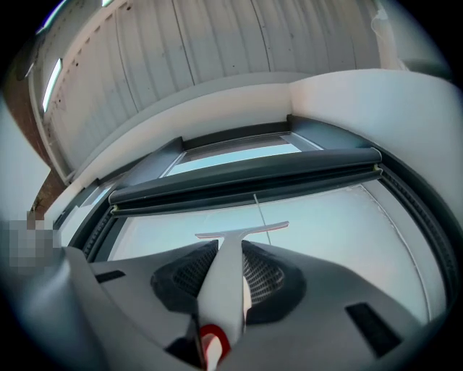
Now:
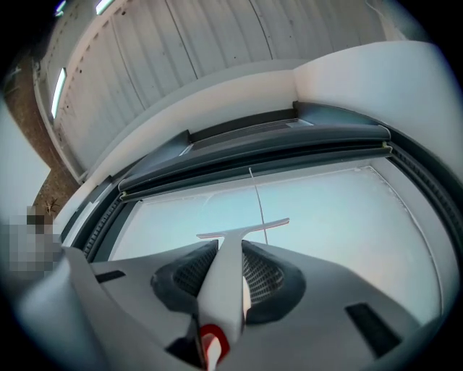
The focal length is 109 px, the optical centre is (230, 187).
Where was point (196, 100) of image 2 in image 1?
[191, 107]
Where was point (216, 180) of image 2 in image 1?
[217, 204]
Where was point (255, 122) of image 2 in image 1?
[249, 133]
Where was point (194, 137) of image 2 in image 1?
[187, 144]
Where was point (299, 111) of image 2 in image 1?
[293, 124]
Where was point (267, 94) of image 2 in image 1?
[262, 106]
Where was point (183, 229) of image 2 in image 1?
hidden
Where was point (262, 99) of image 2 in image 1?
[257, 111]
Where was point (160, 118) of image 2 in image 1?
[154, 123]
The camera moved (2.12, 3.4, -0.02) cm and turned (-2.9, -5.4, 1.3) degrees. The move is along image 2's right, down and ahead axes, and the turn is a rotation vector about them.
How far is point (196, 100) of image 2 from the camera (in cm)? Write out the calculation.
In image 1: (191, 107)
Lens distortion: too large to triangulate
Depth ≈ 68.8 cm
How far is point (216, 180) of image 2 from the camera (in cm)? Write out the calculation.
In image 1: (217, 204)
Lens distortion: small
Corrected for the turn = (217, 204) rotated by (2.9, 5.4, -1.3) degrees = (228, 198)
Parallax in y = 198 − 180 = 18 px
Pixels from centre = 198 − 187 = 11 px
Depth = (focal length × move down − pixels from centre × move ahead) ÷ parallax = (109 × 3.4 − 11 × (-0.02)) ÷ 18 = (370.6 − (-0.22)) ÷ 18 = 370.82 ÷ 18 = 20.6 cm
